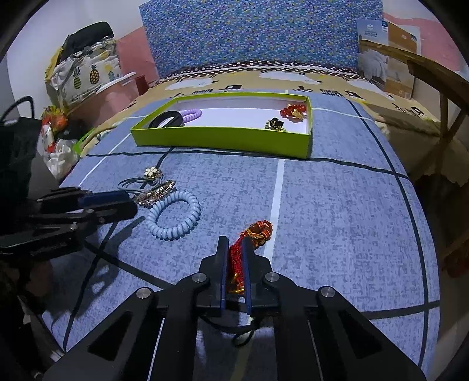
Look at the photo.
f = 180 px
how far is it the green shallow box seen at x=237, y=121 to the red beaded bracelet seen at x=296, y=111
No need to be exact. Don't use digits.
ten centimetres

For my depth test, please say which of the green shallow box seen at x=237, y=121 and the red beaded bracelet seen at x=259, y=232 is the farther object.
the green shallow box

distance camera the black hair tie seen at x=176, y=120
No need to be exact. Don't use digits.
twenty-eight centimetres

